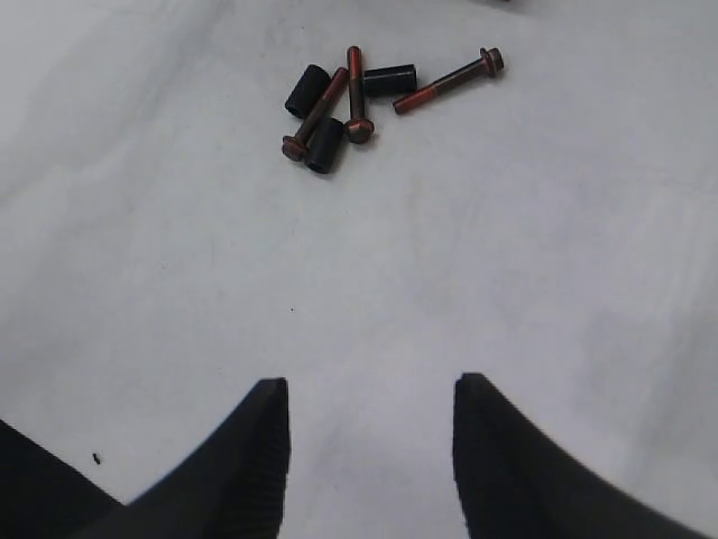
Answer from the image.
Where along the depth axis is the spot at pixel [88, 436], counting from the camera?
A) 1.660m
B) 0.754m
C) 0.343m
C) 0.343m
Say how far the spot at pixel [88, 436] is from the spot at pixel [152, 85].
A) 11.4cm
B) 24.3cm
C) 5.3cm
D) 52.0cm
B) 24.3cm
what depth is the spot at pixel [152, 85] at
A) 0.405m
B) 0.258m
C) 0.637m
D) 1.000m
A) 0.405m
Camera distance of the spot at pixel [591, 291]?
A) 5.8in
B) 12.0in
B) 12.0in
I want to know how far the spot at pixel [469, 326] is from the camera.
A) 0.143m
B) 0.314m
B) 0.314m
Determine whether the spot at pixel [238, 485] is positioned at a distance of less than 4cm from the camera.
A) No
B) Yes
A) No
